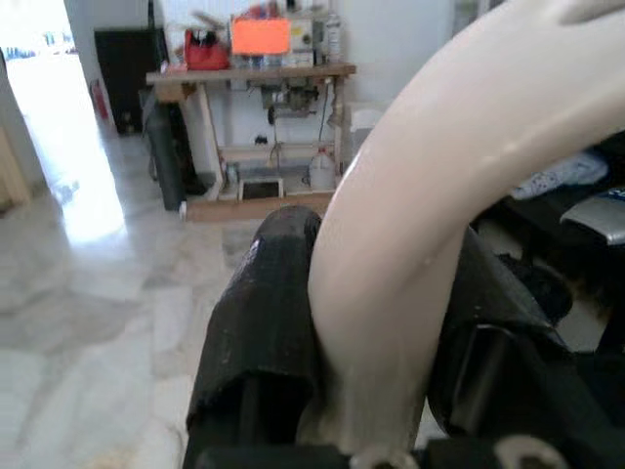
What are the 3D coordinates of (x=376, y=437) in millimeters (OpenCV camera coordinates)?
(11, 37, 70)

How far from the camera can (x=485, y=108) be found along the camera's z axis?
62 mm

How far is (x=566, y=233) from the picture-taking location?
0.949 m

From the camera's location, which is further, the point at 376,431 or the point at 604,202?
the point at 604,202

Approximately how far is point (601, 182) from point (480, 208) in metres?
1.243

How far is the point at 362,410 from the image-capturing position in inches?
2.59

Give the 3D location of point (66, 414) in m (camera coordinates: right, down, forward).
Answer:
(-0.643, 0.487, 1.030)

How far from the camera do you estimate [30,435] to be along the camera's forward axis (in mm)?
985

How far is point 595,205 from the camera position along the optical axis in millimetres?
924

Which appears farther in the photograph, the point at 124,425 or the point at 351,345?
the point at 124,425

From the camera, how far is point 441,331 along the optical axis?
0.064 m

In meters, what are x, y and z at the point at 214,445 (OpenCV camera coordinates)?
(-0.016, 0.035, 0.064)

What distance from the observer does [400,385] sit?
0.064 meters

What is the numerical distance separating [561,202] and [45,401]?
4.782 feet

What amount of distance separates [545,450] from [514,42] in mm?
67

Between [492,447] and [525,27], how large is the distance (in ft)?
0.217

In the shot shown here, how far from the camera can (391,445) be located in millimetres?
72

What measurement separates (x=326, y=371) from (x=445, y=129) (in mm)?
44

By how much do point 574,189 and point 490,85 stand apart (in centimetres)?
120.9

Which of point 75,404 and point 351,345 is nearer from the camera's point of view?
point 351,345

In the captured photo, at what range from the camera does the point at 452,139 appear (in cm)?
6.5
